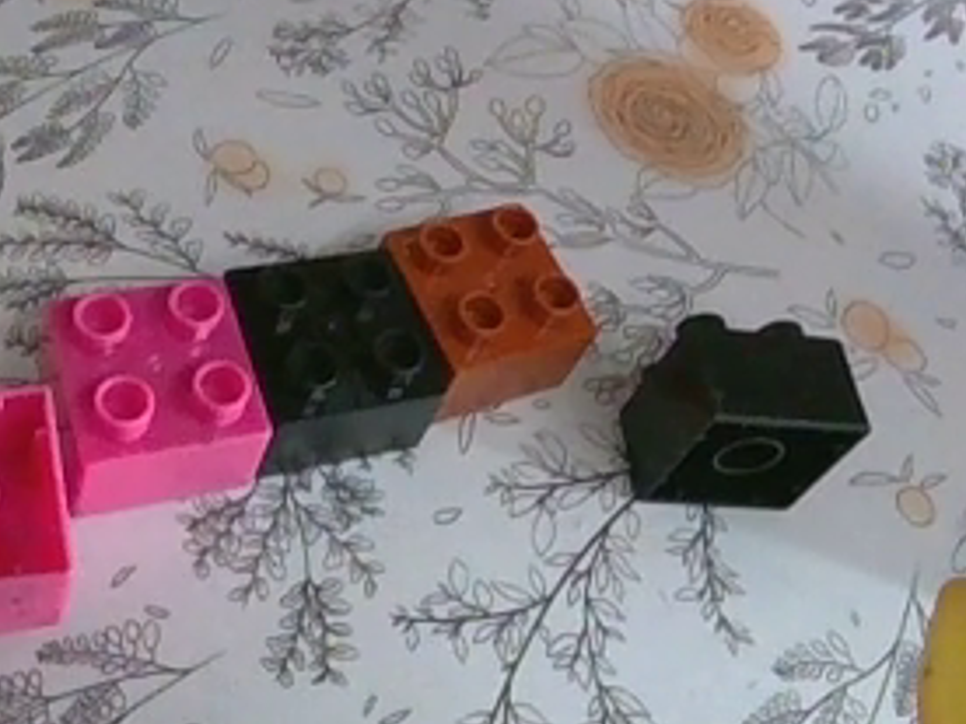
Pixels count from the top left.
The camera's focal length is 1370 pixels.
(1) When adding a border on one side to centre the black brick seen at (750, 410), which side gets the border, left or right?
Solution: right
(2) Which appears later when sweeping across the photo from right to left, the black brick seen at (750, 410) or the brown brick seen at (488, 306)?
Solution: the brown brick
